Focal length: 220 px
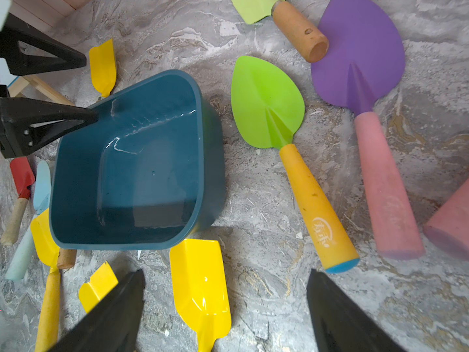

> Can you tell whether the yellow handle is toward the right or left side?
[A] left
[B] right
B
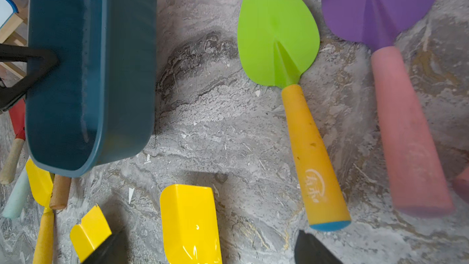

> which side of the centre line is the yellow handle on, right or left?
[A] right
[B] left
A
